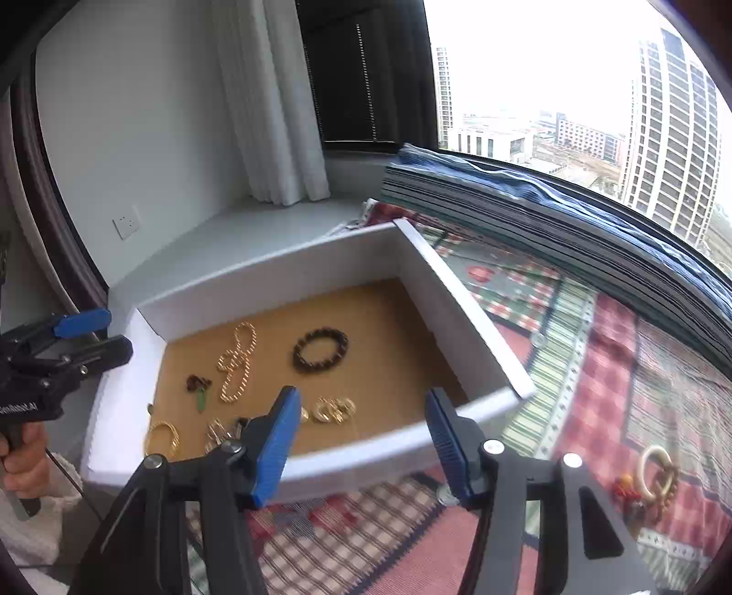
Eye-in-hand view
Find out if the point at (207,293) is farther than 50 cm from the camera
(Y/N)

N

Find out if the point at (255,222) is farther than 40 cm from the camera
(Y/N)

Y

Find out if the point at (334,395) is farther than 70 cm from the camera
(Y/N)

N

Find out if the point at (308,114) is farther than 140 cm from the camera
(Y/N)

N

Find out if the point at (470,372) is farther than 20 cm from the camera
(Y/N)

Y

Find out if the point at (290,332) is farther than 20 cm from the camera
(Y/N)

Y

